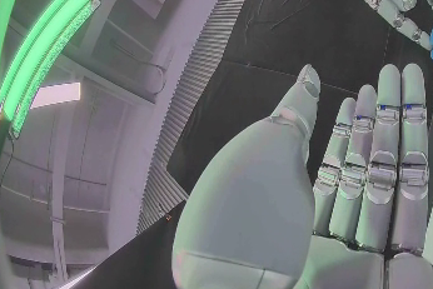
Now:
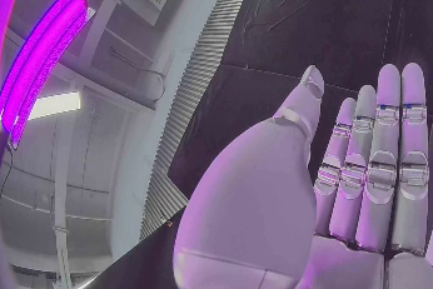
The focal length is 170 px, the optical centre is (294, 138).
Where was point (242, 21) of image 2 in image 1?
[244, 19]
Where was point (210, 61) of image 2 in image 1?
[212, 57]
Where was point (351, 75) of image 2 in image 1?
[351, 76]
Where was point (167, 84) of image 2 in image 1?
[167, 78]
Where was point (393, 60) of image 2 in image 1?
[394, 60]
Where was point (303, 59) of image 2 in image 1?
[304, 58]
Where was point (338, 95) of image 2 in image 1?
[338, 95]
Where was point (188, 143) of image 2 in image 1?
[188, 137]
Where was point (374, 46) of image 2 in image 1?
[375, 49]
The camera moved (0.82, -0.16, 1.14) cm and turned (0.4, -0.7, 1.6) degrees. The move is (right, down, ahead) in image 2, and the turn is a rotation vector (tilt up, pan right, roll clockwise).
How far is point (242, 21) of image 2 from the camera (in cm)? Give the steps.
In image 1: (244, 19)
Lens distortion: too large to triangulate
Depth ≈ 104.5 cm
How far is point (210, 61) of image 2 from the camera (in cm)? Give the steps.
In image 1: (212, 57)
Lens distortion: too large to triangulate
Depth ≈ 111.6 cm
